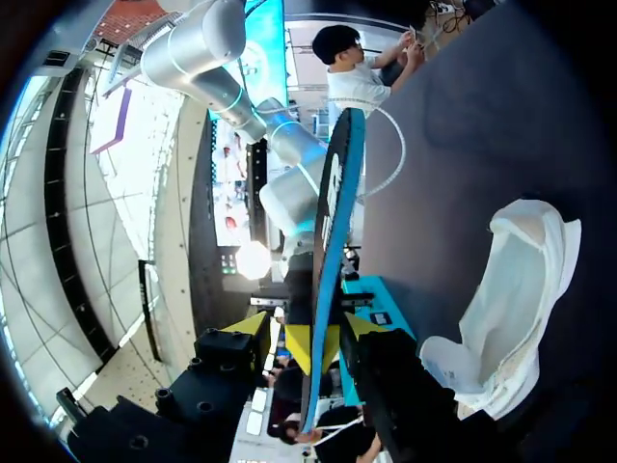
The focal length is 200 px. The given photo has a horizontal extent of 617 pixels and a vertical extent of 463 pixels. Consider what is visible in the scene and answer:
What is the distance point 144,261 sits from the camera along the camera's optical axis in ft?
13.57

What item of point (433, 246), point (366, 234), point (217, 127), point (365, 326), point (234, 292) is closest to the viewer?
point (365, 326)

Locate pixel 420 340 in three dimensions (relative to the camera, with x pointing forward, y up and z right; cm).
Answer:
(37.3, -24.0, 26.2)

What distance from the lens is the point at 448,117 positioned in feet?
0.87

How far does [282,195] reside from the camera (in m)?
0.34

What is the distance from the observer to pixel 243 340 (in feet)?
0.25

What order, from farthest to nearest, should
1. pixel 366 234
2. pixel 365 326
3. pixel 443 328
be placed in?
pixel 366 234 > pixel 443 328 > pixel 365 326

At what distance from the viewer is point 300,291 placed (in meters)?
0.21

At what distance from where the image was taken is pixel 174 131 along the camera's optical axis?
419.2cm

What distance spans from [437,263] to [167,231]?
5892 mm

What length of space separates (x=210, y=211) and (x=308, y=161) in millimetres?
6585

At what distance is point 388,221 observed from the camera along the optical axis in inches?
25.15

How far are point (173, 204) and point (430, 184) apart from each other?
232.42 inches

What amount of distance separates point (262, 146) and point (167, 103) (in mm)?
3839

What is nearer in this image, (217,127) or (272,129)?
(272,129)

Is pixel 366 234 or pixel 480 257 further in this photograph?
pixel 366 234

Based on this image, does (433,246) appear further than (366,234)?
No

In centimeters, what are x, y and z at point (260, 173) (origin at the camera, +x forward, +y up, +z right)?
(680.6, 220.2, -162.5)

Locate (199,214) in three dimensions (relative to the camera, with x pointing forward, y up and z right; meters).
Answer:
(5.617, 0.653, -3.308)

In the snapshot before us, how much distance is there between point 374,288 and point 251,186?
6.57 metres

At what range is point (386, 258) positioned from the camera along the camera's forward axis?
0.66 metres

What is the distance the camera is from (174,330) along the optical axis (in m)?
4.59

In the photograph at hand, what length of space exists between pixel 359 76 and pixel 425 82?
727mm
